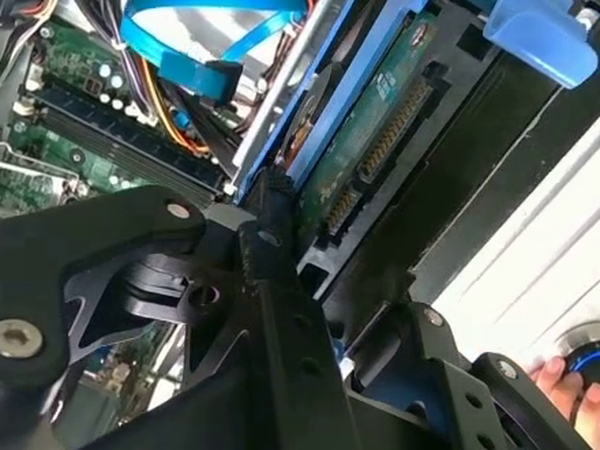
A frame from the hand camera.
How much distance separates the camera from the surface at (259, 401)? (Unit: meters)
~0.074 meters
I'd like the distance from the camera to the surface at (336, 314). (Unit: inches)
~5.2 inches
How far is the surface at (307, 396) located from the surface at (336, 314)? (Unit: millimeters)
~59 millimeters
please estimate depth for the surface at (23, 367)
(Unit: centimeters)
~6.2 centimeters
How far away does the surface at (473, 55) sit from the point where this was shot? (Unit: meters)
~0.108 meters
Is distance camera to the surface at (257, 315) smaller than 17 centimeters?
yes
